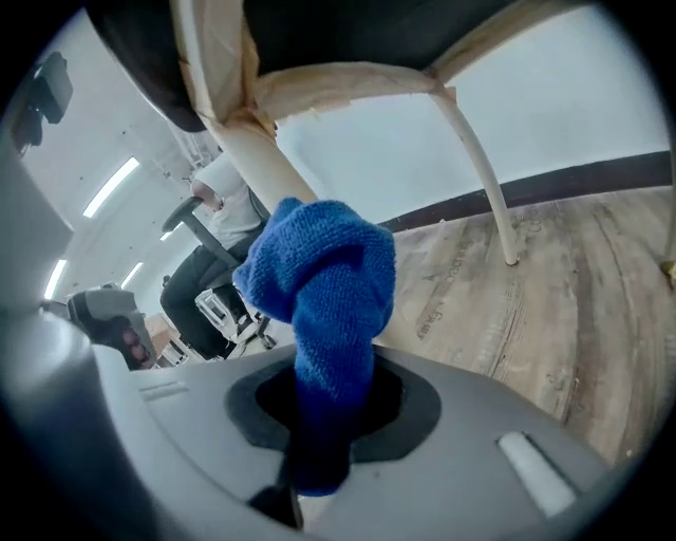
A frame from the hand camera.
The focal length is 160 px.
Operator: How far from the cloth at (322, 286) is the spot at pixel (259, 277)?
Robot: approximately 0.032 m
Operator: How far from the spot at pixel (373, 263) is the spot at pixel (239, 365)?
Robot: approximately 0.083 m
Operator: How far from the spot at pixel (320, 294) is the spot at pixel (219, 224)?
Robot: approximately 0.840 m
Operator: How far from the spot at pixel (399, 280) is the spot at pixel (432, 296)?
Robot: approximately 0.150 m
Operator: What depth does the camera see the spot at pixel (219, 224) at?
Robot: approximately 0.656 m
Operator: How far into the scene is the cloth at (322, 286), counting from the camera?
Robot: approximately 0.072 m
